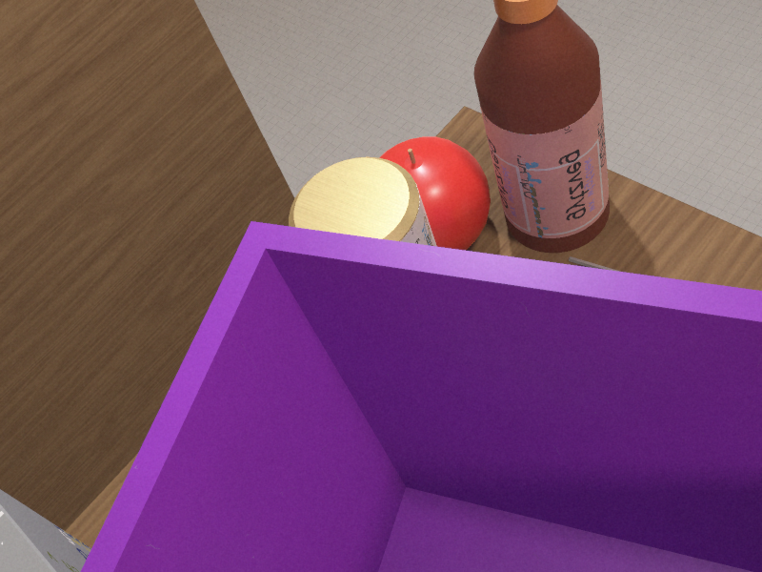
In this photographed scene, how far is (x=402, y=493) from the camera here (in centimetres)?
48.3

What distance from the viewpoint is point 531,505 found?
0.447 metres

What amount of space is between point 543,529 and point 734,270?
0.183 meters

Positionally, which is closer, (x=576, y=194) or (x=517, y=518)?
(x=517, y=518)

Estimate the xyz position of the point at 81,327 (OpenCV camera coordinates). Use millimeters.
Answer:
(-298, 41, 919)

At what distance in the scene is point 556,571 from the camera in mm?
445

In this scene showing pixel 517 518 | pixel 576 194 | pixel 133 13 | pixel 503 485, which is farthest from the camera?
pixel 133 13

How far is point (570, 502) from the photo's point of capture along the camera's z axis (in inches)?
16.77

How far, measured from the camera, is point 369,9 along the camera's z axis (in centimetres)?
201.3

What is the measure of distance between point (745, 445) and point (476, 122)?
0.351 metres

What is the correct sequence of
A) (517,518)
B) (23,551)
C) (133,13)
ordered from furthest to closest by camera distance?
(133,13), (517,518), (23,551)

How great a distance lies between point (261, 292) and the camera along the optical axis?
31.6cm

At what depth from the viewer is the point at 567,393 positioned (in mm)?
331

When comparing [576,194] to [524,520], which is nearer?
[524,520]

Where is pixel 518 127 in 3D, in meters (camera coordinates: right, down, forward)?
(0.069, -0.080, 0.466)

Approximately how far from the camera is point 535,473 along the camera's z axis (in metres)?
0.409

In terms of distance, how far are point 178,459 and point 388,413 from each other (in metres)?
0.139

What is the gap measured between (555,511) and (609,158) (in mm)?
1269

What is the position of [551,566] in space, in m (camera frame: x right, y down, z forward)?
(0.083, 0.136, 0.447)

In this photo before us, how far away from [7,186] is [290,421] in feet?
1.759

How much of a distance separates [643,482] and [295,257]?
0.176 metres

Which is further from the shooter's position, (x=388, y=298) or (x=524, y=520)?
(x=524, y=520)

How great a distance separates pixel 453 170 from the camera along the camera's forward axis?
20.47 inches
